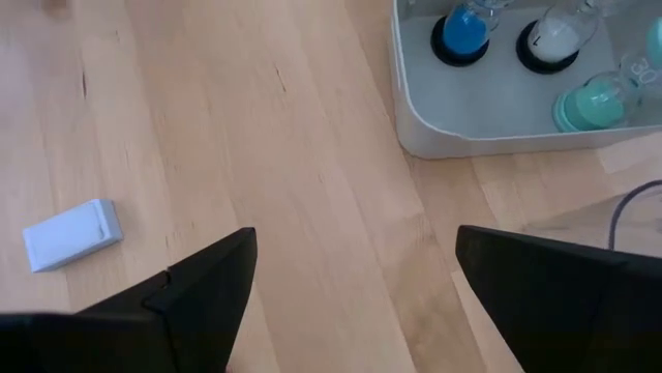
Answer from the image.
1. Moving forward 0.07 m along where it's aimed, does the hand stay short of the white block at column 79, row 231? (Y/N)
Y.
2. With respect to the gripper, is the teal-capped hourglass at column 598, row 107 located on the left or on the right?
Right.
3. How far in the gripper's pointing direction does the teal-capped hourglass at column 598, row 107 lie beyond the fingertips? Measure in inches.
5.6 in.
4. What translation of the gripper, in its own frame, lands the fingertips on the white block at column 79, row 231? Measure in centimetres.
Left 20.0 cm, down 6.4 cm and forward 12.8 cm.
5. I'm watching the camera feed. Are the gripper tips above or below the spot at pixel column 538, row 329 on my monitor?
Above.
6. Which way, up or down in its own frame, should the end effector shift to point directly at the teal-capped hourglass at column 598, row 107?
Up.
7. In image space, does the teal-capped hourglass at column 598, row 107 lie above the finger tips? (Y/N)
Y.
